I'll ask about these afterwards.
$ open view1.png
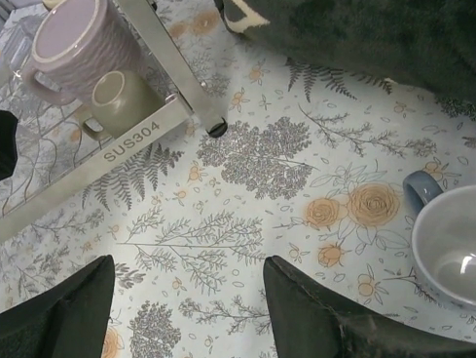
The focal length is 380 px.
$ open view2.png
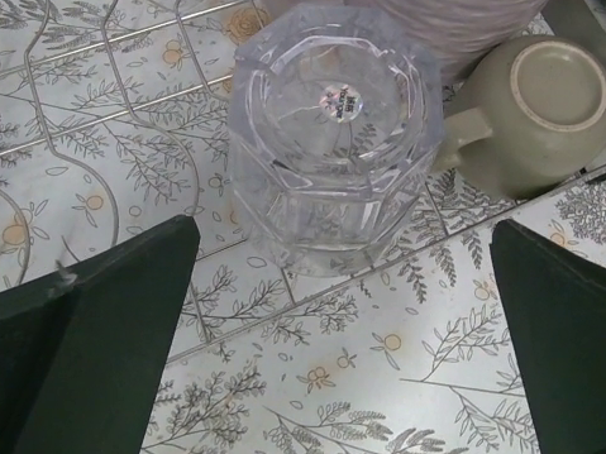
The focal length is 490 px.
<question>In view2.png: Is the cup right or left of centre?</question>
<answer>Right.</answer>
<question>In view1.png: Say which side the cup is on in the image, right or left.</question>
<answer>Left.</answer>
